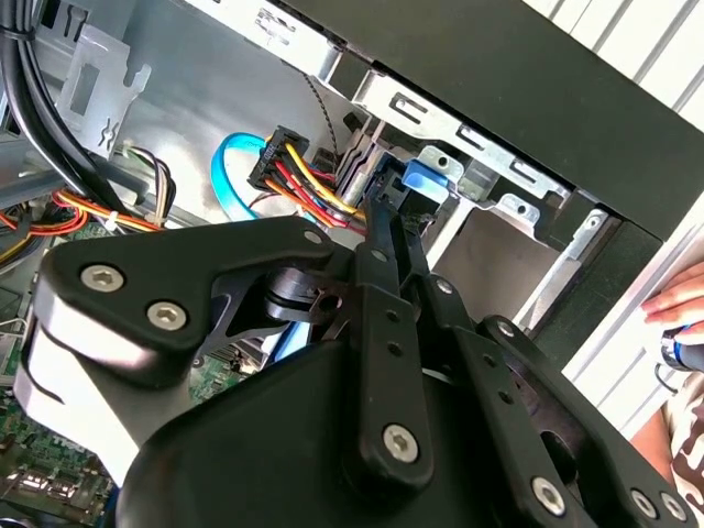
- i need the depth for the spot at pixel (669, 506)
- 0.079 m
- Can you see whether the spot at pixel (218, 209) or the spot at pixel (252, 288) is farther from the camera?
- the spot at pixel (218, 209)
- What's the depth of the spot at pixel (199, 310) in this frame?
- 0.075 m
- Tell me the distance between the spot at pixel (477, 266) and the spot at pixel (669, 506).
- 0.184 m
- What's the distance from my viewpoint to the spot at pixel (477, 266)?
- 0.257 m
